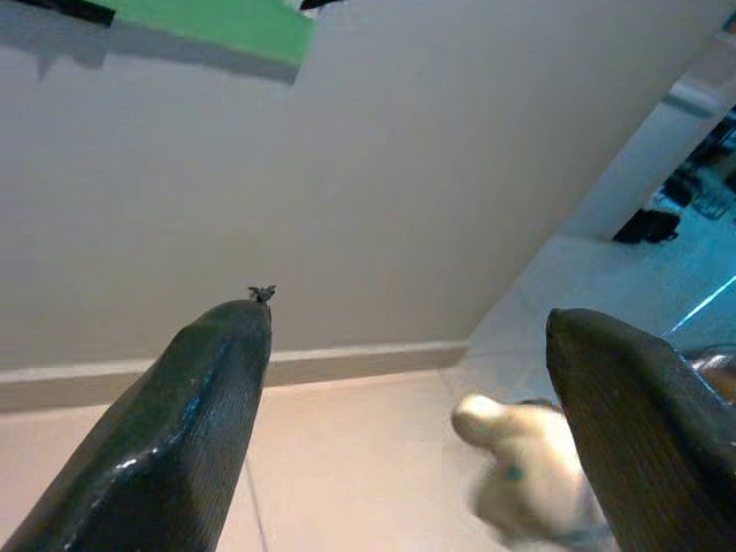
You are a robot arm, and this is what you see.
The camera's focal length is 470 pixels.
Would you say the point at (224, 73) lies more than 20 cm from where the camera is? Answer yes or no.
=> yes
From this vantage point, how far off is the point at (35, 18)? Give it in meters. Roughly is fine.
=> 0.41 m
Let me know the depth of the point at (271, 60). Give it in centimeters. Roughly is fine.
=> 52 cm
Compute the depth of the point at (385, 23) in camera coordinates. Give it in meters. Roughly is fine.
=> 0.54 m
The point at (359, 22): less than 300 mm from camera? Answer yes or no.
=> no
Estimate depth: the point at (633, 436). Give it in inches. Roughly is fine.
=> 3 in
